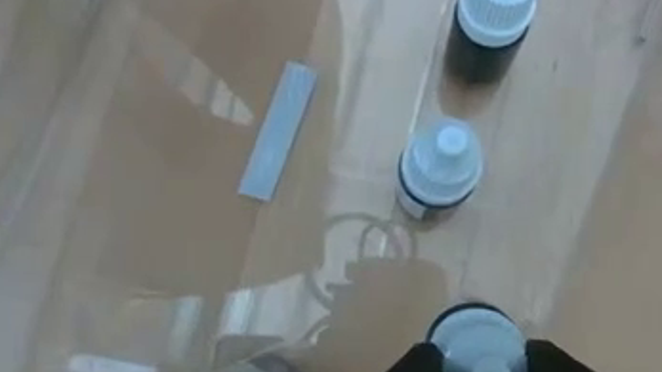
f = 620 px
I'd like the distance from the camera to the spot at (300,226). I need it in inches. 6.8 inches
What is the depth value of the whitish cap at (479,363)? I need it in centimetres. 9.4 centimetres
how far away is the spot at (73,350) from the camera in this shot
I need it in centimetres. 16.9 centimetres
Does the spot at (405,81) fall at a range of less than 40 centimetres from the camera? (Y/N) Y
